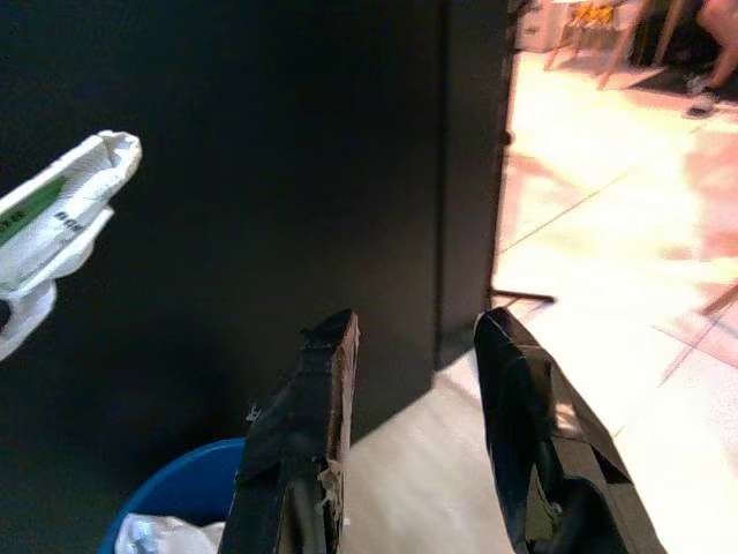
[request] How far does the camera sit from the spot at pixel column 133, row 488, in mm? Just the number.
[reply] 619
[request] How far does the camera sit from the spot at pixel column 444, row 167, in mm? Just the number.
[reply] 776
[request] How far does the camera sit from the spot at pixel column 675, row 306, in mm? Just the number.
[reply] 1200
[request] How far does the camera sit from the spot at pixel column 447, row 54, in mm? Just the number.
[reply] 685
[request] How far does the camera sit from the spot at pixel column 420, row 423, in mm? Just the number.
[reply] 968
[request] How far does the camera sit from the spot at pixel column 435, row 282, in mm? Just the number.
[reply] 871
